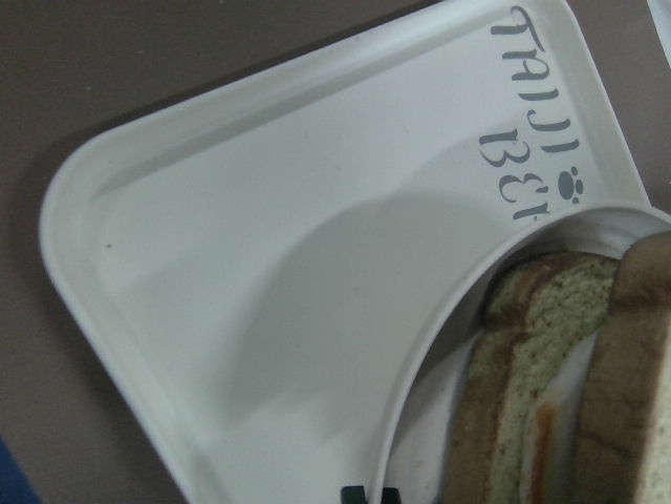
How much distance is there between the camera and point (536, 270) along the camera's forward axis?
0.552 feet

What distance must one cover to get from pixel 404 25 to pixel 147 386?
17.7cm

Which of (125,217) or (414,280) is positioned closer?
(125,217)

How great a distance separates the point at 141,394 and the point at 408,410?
0.09 m

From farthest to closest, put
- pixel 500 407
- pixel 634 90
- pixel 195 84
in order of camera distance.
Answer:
1. pixel 634 90
2. pixel 195 84
3. pixel 500 407

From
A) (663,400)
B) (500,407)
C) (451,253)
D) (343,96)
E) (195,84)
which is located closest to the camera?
(663,400)

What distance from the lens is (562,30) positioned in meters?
0.26

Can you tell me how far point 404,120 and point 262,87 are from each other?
0.06m

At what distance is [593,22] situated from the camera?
10.76 inches

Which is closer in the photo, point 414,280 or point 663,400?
point 663,400

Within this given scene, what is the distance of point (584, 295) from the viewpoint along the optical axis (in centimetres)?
16.2

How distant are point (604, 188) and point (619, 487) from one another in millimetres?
185

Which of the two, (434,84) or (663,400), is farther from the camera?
(434,84)

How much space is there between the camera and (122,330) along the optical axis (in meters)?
0.15

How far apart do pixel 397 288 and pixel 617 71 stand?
19.7cm

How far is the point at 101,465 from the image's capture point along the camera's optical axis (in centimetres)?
14.9

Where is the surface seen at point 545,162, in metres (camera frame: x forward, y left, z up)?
(0.246, -0.106, 0.046)

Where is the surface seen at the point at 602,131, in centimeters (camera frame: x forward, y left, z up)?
(26.6, -14.6, 6.7)

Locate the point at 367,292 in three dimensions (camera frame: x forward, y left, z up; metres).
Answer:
(0.195, -0.013, -0.015)

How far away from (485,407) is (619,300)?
2.02 inches

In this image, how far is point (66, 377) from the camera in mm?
147

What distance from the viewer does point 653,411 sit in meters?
0.13

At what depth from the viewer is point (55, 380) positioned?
0.14m
